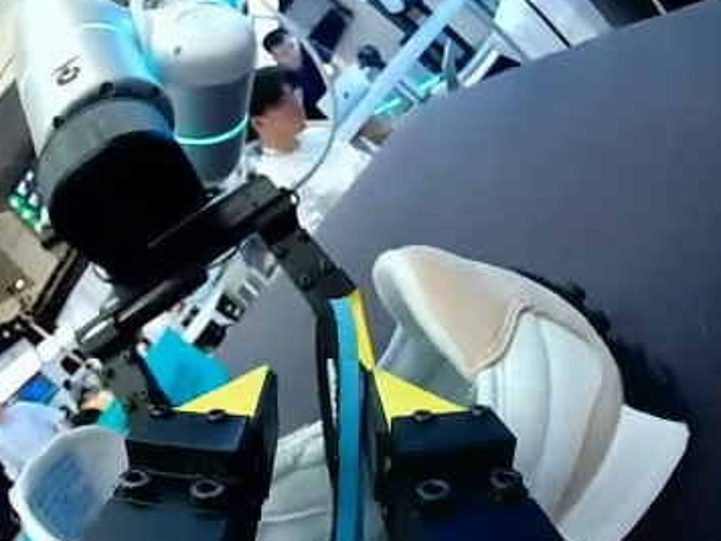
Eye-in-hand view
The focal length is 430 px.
Is the surface at (x=15, y=306) set back farther from the camera than the surface at (x=478, y=408)?
Options: Yes | No
Answer: Yes
In this picture, how far from the camera is the surface at (x=478, y=116)?
Options: 20.9 inches | 33.5 inches
Answer: 20.9 inches
how much farther is the surface at (x=515, y=252) compared to the surface at (x=503, y=424)
Options: 8.1 inches | 13.9 inches
Answer: 8.1 inches
Range to the surface at (x=535, y=521)?
Options: 2.4 inches | 1.3 inches
Answer: 2.4 inches
